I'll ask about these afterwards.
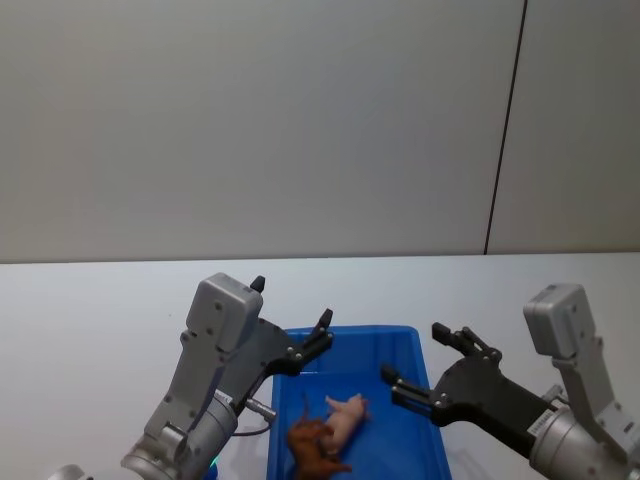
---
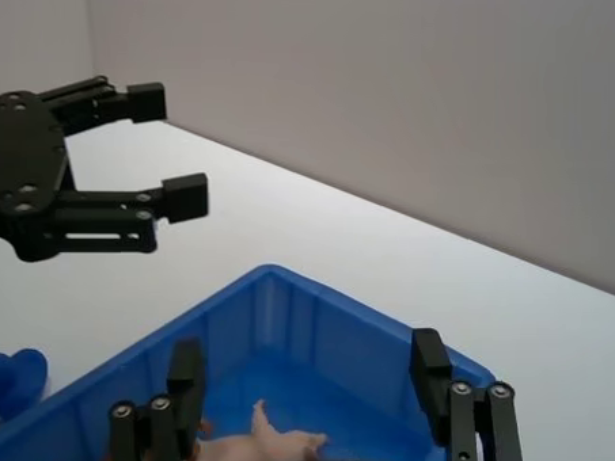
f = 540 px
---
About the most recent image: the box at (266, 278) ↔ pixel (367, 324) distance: 0.08 metres
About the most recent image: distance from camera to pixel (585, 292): 0.50 metres
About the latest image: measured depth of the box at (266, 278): 0.39 metres
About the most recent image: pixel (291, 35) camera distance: 0.61 metres
